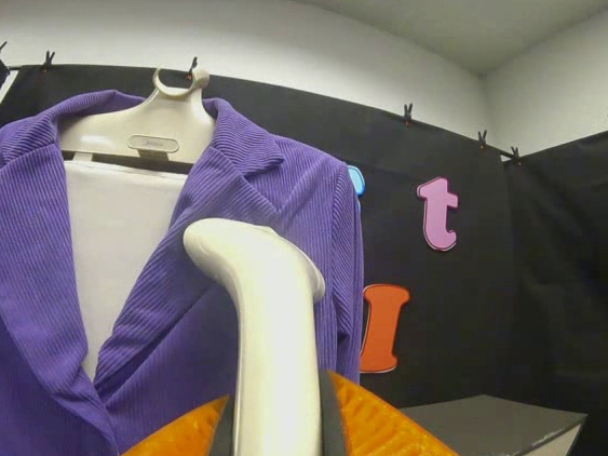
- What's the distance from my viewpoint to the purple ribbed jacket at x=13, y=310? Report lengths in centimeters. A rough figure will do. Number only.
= 18
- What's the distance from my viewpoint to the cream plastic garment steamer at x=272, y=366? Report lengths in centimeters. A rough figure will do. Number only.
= 11
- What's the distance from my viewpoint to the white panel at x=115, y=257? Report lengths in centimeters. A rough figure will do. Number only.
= 24
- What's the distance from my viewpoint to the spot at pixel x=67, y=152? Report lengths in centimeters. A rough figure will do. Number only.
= 28
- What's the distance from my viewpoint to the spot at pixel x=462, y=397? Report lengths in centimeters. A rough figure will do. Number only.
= 101
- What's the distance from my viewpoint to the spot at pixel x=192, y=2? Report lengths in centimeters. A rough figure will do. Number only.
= 167
